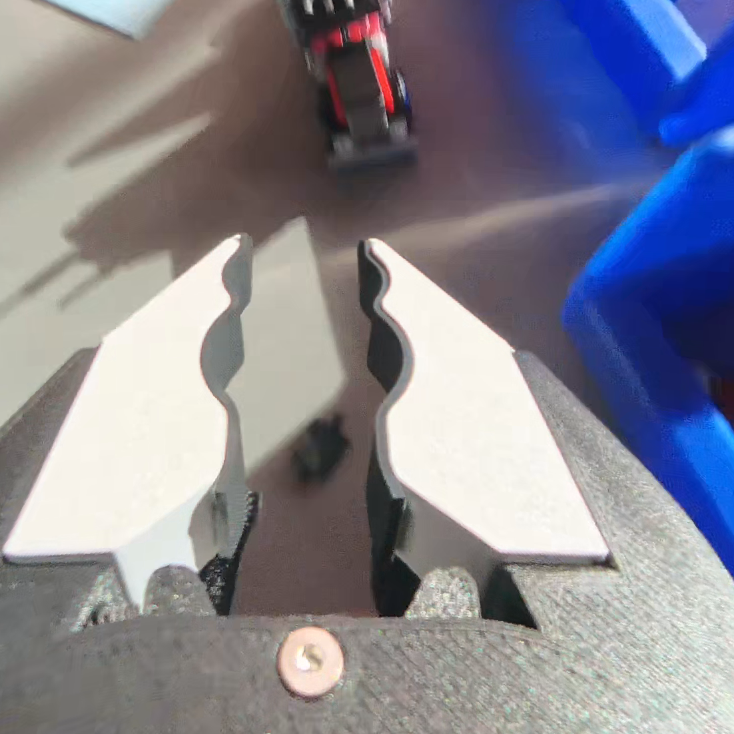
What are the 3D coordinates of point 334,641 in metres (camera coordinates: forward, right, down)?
(0.057, -0.004, 0.026)

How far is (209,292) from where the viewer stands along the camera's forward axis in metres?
0.105

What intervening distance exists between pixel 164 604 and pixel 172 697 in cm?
1.1

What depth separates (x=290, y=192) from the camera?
235mm

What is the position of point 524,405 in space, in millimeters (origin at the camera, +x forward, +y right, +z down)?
(89, 24, 5)

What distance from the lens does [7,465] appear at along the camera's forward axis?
0.231 ft

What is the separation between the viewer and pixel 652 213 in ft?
0.410

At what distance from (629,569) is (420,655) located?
2.9 centimetres

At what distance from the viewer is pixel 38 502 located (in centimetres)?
6.7

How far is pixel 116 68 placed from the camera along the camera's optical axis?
10.41 inches

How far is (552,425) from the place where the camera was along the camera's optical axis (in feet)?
0.285

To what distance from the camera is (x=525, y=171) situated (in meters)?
0.225

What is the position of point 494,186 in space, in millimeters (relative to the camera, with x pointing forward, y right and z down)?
(225, 53, -79)

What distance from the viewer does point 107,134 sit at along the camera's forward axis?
25.5 centimetres
